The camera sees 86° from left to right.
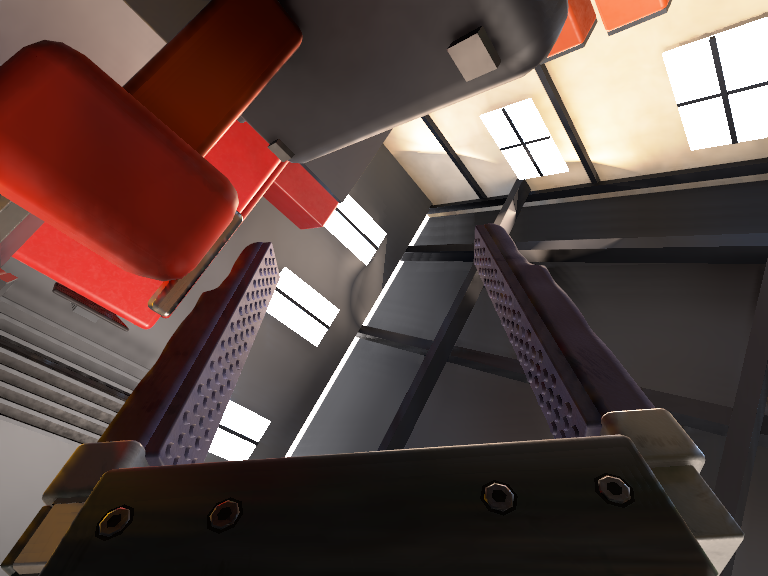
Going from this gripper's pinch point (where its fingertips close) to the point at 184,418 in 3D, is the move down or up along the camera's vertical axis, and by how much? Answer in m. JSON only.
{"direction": "down", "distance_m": 0.043}

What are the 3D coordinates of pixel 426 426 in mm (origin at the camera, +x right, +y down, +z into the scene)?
(448, 1458, 4301)

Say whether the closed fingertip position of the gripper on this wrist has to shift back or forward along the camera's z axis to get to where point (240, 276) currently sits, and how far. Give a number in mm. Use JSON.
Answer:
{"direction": "back", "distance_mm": 29}

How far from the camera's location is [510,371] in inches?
146.78

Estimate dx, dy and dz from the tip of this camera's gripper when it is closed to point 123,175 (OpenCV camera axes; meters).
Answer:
(-0.052, -0.009, -0.080)

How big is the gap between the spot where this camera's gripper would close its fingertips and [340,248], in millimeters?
5273

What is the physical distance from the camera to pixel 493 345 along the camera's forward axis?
4362mm

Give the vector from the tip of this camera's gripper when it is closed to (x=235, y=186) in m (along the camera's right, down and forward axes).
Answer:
(-1.137, -0.765, 2.971)

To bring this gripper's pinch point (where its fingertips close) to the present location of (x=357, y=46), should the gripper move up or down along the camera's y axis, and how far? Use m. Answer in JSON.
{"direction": "up", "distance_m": 0.059}

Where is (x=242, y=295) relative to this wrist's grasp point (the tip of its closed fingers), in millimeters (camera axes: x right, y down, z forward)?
(-41, 17, -39)

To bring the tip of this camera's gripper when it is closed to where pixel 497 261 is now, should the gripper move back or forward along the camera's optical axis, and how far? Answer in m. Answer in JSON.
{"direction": "back", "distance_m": 0.033}

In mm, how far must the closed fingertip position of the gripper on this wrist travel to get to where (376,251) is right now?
5609

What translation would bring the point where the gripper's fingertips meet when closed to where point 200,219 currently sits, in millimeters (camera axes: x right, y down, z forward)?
(-40, -2, -70)

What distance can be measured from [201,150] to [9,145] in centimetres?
4.2

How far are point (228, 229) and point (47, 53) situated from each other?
5.6 cm

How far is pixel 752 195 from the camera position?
352.2 centimetres

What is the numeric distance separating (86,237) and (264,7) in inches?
3.27

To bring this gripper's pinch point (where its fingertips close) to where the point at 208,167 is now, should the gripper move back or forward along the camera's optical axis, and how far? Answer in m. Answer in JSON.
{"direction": "back", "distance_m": 0.067}

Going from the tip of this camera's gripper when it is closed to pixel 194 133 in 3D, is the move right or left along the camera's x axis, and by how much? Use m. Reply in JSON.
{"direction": "left", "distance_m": 0.047}

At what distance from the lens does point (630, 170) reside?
4113 millimetres
